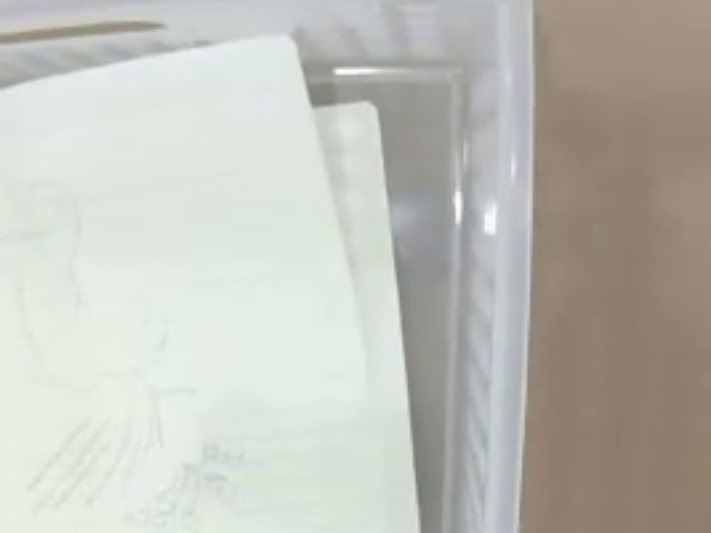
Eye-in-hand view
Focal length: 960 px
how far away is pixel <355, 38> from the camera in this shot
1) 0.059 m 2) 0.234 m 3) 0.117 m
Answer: 2) 0.234 m
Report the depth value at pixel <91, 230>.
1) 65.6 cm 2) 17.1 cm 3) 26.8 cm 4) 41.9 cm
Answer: 3) 26.8 cm
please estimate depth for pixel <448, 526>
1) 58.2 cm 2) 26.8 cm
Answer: 2) 26.8 cm
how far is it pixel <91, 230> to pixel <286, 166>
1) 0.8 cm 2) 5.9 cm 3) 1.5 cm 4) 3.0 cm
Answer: 2) 5.9 cm
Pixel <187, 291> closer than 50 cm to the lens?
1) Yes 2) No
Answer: 1) Yes
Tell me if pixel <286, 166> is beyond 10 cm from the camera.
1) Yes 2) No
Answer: 1) Yes
